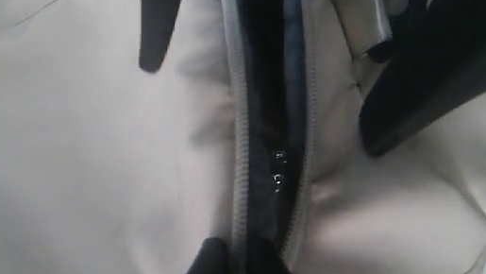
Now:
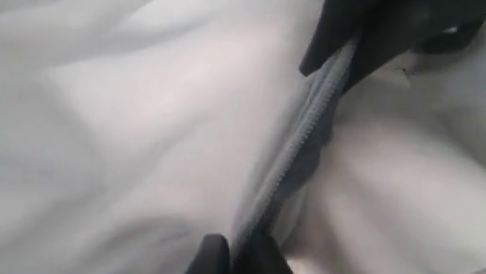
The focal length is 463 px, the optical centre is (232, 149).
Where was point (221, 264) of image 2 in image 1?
on the gripper
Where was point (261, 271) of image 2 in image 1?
on the gripper
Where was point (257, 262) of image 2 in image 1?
on the gripper
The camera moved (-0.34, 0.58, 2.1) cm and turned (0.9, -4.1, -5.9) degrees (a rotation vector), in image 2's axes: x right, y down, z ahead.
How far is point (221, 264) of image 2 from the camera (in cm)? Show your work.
In image 1: it moves with the camera, so can't triangulate
Depth ~ 10.0 cm
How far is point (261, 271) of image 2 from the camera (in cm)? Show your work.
In image 1: it moves with the camera, so can't triangulate
Depth ~ 9.7 cm
